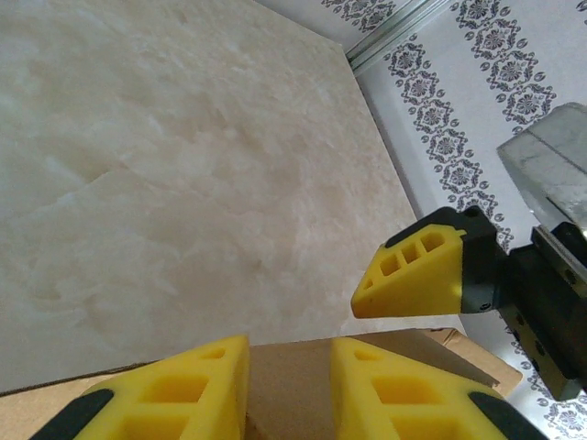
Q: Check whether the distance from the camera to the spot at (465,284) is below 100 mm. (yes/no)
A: no
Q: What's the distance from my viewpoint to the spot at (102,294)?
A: 20.9 cm, roughly.
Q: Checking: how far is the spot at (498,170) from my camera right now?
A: Maybe 58.8 cm.
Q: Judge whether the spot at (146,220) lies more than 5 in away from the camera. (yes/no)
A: yes
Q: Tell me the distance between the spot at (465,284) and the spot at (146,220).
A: It's about 20.1 cm.
